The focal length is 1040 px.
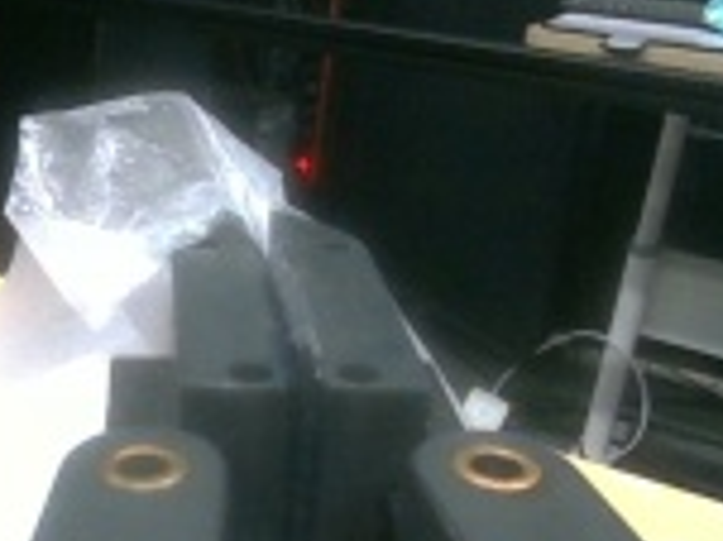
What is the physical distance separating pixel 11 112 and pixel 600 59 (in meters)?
0.850

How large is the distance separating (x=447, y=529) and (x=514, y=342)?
5.959 ft

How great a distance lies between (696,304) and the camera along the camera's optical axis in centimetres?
167.7

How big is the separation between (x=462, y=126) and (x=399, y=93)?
0.156 m

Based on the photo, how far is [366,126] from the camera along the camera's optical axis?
2036mm

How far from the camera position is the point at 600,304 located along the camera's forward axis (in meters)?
1.761

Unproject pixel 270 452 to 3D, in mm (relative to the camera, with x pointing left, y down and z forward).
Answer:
(7, 14, 82)

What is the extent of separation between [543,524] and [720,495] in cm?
182.6

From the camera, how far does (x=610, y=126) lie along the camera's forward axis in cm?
168.3

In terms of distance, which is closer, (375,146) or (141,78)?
(141,78)

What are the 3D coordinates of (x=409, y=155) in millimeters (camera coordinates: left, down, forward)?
(-80, -212, 1969)

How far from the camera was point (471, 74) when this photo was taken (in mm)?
1099

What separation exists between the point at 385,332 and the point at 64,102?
4.756 ft

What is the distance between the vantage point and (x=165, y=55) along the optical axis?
1557 millimetres

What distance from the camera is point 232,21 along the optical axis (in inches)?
46.11

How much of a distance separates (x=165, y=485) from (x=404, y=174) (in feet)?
6.342

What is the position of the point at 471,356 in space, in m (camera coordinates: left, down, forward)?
(-0.188, 0.155, 1.936)

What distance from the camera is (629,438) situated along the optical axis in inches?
69.58

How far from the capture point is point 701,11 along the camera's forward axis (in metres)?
1.407
